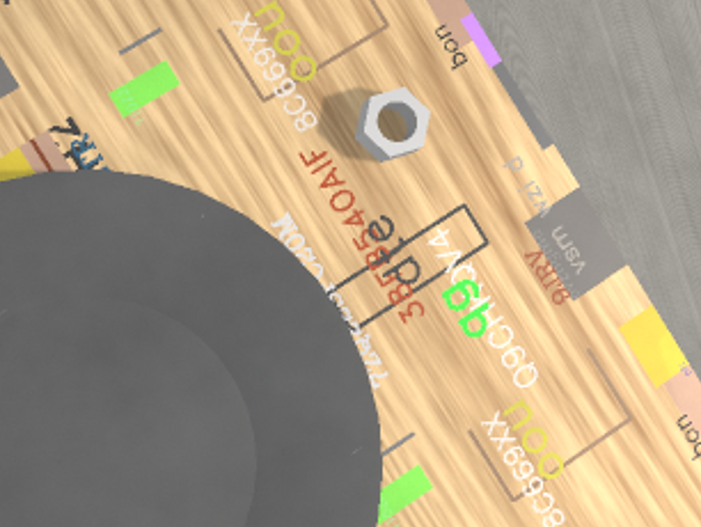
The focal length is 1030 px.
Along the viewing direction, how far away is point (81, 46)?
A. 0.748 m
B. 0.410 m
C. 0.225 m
B. 0.410 m
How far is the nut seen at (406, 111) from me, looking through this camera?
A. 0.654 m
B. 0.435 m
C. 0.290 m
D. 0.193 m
B. 0.435 m
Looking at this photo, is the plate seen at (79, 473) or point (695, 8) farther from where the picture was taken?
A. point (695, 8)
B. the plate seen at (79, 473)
A. point (695, 8)
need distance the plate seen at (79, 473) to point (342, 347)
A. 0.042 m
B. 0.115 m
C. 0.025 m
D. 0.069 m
B. 0.115 m
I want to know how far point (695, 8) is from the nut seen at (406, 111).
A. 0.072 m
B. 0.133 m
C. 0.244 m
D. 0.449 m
D. 0.449 m
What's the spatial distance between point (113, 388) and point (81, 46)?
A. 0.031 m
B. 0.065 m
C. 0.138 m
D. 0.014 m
C. 0.138 m
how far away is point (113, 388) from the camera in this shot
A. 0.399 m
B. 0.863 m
A. 0.399 m
